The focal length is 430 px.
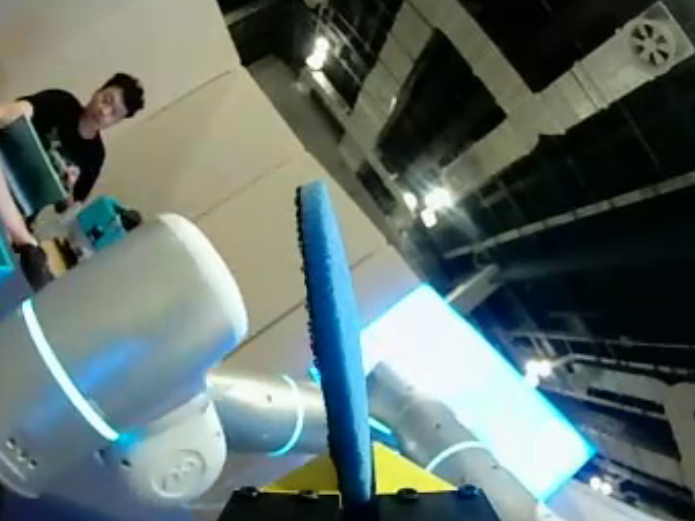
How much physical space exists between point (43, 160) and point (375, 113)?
5728 millimetres

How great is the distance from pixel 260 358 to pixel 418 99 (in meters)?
4.61

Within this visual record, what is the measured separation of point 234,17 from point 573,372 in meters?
7.54

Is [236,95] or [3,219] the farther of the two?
[236,95]

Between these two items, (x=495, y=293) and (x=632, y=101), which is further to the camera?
(x=495, y=293)

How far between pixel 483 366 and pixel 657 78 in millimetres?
3247

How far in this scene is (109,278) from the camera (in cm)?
20.6

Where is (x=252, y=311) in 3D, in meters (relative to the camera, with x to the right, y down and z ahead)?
(-0.480, 0.255, 2.139)

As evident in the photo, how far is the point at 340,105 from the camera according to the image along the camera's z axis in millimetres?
6908

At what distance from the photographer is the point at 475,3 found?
3864 mm

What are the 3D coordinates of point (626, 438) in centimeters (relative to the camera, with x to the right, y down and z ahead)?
(441.7, 279.1, 540.6)

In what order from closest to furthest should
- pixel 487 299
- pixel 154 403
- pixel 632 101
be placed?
1. pixel 154 403
2. pixel 632 101
3. pixel 487 299

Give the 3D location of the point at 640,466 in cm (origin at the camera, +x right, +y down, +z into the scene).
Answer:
(463.8, 324.0, 512.6)

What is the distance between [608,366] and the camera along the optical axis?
5.24m

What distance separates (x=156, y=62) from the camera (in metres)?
2.19

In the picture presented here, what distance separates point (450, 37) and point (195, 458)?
501.4 cm

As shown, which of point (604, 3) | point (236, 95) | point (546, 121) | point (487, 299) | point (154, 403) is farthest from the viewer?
point (487, 299)

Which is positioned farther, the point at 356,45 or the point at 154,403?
the point at 356,45

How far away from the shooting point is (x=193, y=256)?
22.7 centimetres

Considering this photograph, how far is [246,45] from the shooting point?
6237 mm

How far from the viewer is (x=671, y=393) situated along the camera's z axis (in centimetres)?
431.5

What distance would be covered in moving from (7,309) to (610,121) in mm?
4564

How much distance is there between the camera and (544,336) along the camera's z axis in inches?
241.40
